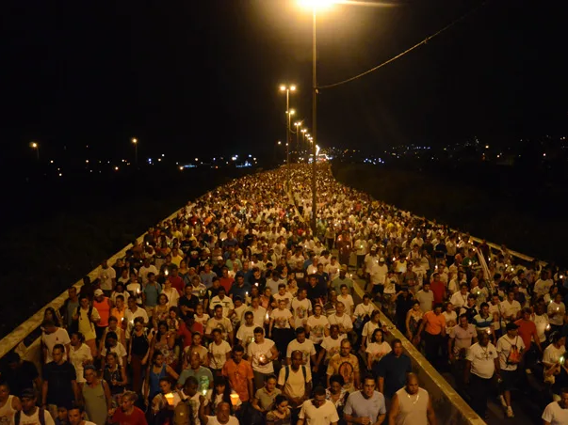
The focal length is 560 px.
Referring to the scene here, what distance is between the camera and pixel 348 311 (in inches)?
376

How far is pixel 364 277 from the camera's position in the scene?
14913mm

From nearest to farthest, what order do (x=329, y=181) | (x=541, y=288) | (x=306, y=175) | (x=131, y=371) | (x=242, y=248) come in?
(x=131, y=371), (x=541, y=288), (x=242, y=248), (x=329, y=181), (x=306, y=175)

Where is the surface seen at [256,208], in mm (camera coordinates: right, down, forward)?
(-1114, -171, 23005)

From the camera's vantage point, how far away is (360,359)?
9416 mm

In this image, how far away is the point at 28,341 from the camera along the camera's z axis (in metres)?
9.38

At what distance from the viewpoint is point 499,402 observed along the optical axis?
26.4 feet

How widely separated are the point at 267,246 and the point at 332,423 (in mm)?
7975

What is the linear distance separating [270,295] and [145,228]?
1756 centimetres

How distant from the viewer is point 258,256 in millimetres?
13026

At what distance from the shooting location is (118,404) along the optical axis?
6504mm

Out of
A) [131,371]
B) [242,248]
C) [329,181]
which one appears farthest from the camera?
[329,181]

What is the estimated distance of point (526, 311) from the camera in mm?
8812

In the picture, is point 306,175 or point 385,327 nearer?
point 385,327

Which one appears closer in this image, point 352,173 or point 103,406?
point 103,406

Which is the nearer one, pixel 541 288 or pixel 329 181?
pixel 541 288

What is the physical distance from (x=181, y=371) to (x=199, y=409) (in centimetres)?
124

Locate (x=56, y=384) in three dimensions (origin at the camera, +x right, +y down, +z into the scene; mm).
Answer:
(-2812, 2130, 7000)

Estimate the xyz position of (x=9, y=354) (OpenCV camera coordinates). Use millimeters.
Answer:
(-3688, 1920, 7605)

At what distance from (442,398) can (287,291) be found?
338cm

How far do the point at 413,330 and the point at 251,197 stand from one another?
2044 cm

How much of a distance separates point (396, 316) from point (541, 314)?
8.83 ft

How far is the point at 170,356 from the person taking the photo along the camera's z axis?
25.4 feet
